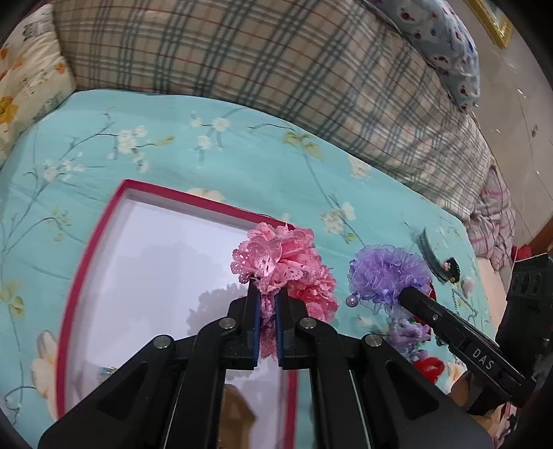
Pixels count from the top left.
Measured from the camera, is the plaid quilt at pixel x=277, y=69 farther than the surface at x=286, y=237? yes
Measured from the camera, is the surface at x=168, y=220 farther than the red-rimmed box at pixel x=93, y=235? yes
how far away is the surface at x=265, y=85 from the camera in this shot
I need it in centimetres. about 29.8 cm
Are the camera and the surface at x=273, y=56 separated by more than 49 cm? no
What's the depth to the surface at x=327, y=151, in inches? about 14.0 in
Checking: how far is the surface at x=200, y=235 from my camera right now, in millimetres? about 229 mm
